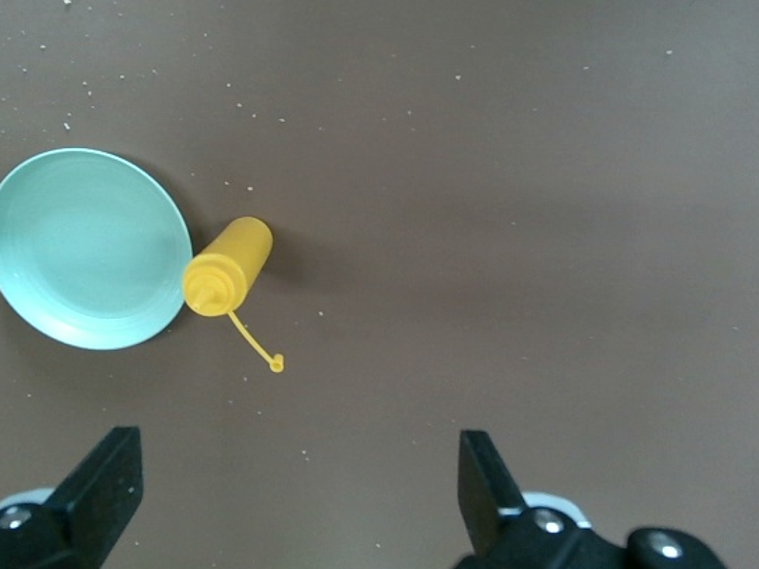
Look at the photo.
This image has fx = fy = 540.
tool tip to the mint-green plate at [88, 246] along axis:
37.1 centimeters.
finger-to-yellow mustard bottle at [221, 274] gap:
23.4 centimeters.
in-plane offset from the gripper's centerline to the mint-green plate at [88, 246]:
23.4 centimeters left and 1.6 centimeters up.
